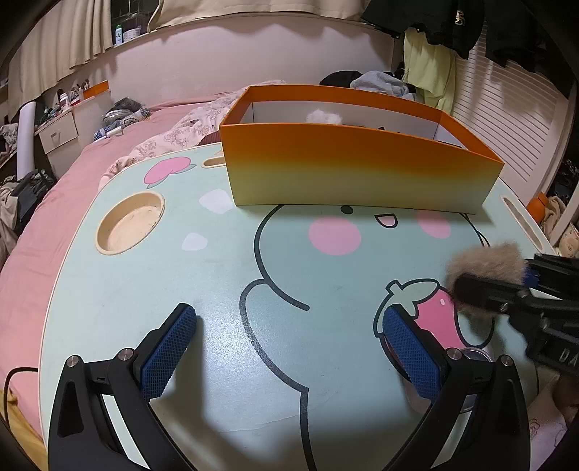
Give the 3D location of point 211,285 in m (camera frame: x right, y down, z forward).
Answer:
(-0.047, 0.027, 0.131)

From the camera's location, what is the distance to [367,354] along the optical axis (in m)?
0.104

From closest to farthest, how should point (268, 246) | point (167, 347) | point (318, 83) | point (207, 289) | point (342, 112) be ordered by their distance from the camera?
point (167, 347)
point (207, 289)
point (268, 246)
point (342, 112)
point (318, 83)

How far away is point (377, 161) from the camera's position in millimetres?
137

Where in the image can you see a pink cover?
(54, 202)

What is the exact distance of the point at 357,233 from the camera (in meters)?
0.157

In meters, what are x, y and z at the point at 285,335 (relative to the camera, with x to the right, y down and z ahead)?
(-0.001, 0.050, 0.113)

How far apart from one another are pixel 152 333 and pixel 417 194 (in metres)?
0.202

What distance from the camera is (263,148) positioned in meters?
0.132

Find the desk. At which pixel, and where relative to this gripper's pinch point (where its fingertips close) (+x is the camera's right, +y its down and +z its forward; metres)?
[181,275], offset (-0.071, -0.013, 0.005)

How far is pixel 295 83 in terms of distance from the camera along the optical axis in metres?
1.104

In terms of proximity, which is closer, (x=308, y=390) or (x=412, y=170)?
(x=308, y=390)

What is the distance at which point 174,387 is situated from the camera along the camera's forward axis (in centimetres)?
8.9

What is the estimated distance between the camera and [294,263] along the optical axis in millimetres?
142

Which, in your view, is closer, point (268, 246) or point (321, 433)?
point (321, 433)

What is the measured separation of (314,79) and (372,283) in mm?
1401

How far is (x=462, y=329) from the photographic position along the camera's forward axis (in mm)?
109

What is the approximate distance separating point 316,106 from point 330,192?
12.0cm

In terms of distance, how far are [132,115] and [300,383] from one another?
1540mm
